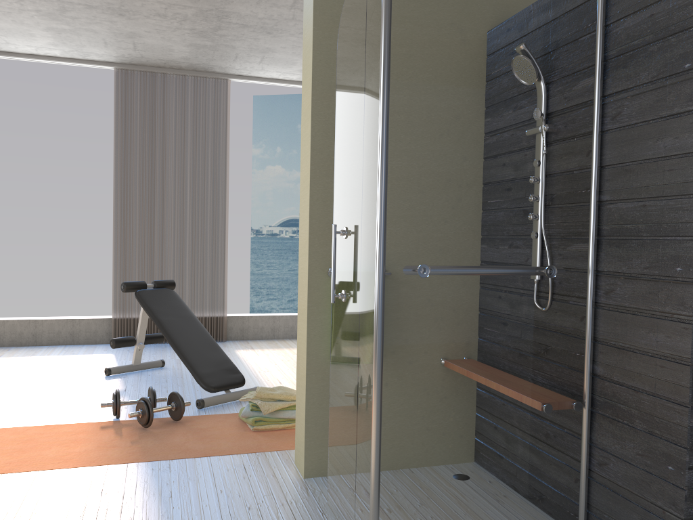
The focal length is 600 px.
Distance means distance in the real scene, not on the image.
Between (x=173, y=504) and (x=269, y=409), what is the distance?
0.99m

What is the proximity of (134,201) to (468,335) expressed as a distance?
4.75 metres

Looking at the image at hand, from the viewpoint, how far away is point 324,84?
8.94 ft

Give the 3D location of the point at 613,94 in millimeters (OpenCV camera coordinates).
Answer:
(945, -586, 2125)

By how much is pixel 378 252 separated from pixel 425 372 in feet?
1.43

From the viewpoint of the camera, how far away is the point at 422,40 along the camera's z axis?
1.95 m

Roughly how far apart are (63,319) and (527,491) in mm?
5091

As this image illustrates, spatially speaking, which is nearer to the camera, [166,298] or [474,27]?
[474,27]

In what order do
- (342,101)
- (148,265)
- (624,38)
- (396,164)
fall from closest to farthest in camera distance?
(396,164) < (624,38) < (342,101) < (148,265)

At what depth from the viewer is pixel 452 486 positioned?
2.04 metres

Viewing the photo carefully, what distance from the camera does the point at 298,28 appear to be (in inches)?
187

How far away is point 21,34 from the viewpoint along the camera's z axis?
199 inches

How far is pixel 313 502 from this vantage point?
2.52 meters

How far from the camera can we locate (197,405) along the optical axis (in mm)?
3830

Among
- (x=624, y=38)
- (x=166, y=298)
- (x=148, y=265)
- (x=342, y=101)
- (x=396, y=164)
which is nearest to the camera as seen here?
(x=396, y=164)

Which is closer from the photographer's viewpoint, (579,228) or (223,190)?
(579,228)

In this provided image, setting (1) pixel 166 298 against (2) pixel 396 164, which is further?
(1) pixel 166 298

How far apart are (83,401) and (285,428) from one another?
4.84 ft

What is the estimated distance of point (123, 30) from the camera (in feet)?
16.1

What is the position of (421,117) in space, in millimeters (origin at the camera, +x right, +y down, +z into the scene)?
(246, -464, 1956)

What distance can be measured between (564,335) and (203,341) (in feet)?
9.34

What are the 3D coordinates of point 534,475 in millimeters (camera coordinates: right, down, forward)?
(669, 768, 2139)

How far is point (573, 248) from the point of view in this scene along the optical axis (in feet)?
7.05
